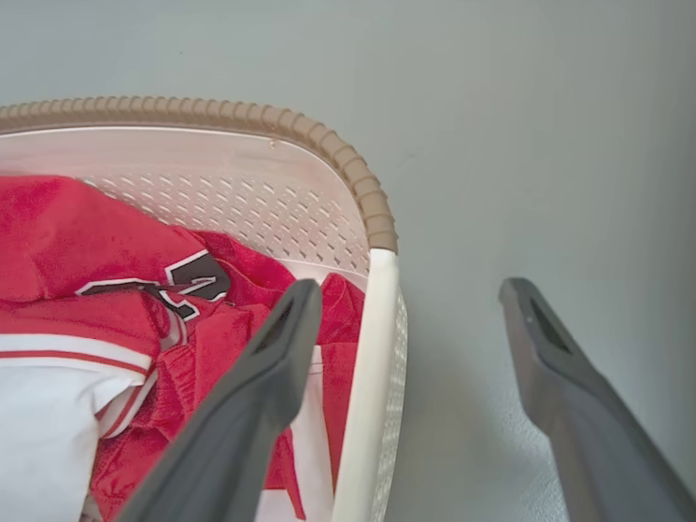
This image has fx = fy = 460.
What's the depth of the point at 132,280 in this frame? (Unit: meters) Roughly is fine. 0.28
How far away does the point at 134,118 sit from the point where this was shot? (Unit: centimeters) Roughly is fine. 22
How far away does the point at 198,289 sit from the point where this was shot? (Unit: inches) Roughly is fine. 12
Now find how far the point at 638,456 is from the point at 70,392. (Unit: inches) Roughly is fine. 11
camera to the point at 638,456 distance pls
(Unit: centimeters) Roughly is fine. 6
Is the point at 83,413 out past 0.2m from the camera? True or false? True.
